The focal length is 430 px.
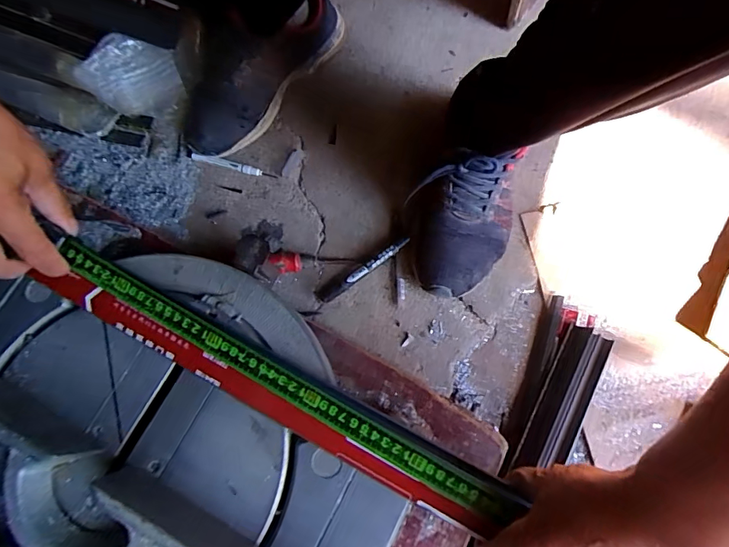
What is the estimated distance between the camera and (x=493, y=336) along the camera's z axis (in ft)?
1.679

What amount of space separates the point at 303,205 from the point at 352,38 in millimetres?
285

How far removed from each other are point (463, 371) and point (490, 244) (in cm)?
15.1

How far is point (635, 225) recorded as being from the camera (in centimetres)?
55.6

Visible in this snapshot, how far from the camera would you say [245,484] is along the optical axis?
371mm

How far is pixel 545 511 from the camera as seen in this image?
30.5 cm

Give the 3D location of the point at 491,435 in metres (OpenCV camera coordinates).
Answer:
(0.131, 0.168, 0.448)

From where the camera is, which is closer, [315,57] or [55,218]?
[55,218]

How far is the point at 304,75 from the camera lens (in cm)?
61.5

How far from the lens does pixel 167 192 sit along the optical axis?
22.68 inches

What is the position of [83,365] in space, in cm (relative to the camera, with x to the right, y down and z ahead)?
(-26.0, 8.5, 39.7)

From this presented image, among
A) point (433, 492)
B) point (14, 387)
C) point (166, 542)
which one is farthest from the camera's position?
point (14, 387)

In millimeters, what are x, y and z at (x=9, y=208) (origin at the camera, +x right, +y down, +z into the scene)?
(-264, -49, 319)

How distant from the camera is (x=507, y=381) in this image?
49.7cm

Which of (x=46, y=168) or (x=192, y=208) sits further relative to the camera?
(x=192, y=208)

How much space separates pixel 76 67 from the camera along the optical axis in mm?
529

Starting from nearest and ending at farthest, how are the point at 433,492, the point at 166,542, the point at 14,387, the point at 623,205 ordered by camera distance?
the point at 166,542
the point at 433,492
the point at 14,387
the point at 623,205

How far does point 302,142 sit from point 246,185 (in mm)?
100

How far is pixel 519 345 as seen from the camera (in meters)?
0.508

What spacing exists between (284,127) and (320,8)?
15.7 cm

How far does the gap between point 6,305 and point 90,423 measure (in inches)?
5.87

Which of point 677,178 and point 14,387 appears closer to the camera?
point 14,387

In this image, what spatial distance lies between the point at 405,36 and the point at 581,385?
546 mm
